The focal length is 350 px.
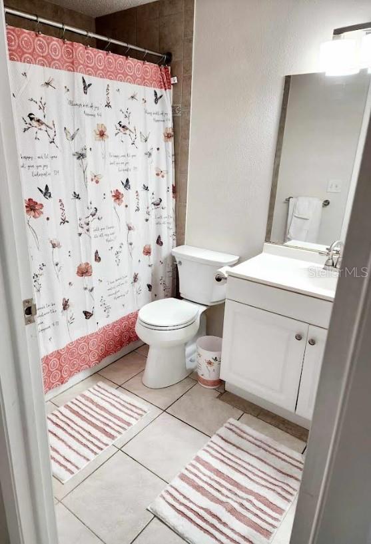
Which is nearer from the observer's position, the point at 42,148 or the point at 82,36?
the point at 42,148

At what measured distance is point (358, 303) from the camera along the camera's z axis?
48 cm

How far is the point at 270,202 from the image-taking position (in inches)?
84.7

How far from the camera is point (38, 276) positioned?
183 centimetres

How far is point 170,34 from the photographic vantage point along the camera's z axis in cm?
227

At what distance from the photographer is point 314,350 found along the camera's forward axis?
172 cm

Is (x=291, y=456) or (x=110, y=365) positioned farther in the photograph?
(x=110, y=365)

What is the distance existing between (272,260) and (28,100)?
151 centimetres

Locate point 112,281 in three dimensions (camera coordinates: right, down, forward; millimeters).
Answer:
(-468, 60, 2260)

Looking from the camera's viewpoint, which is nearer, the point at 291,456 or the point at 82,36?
the point at 291,456

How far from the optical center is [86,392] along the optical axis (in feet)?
7.07

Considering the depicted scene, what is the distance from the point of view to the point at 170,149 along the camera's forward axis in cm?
243

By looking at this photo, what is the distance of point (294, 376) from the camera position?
181 centimetres

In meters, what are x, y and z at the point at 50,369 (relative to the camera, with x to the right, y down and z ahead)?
(-0.77, 0.56, 2.02)

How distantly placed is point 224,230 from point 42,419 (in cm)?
168

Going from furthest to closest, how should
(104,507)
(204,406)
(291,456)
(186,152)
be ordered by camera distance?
(186,152)
(204,406)
(291,456)
(104,507)

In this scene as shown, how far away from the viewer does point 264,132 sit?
6.79 feet

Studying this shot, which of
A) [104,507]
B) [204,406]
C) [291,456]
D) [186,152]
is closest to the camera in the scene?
[104,507]

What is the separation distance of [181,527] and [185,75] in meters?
2.45

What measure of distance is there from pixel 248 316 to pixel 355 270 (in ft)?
4.77

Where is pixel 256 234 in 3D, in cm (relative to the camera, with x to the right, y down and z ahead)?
(45, -24, 225)

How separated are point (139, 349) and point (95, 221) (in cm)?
107

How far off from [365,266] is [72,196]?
1718mm
